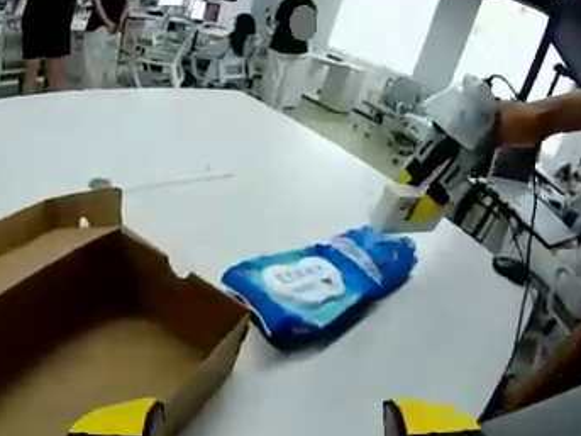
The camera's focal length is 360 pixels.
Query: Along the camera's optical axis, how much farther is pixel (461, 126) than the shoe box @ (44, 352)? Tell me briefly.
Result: 0.094 m.
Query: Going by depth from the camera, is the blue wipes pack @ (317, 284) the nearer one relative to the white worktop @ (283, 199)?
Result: Yes
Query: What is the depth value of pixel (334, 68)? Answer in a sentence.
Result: It's 4.580 m away.
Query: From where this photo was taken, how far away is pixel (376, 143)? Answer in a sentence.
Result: I'd say 4.093 m.
